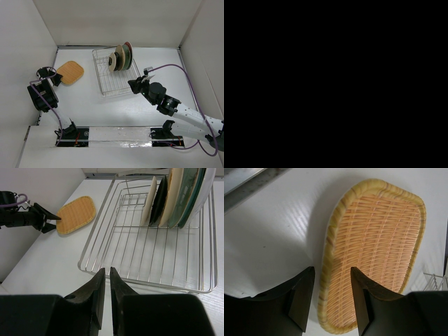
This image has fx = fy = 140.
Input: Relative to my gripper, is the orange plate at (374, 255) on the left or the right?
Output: Right.
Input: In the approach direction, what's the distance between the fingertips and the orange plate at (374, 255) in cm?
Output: 3.8 cm.
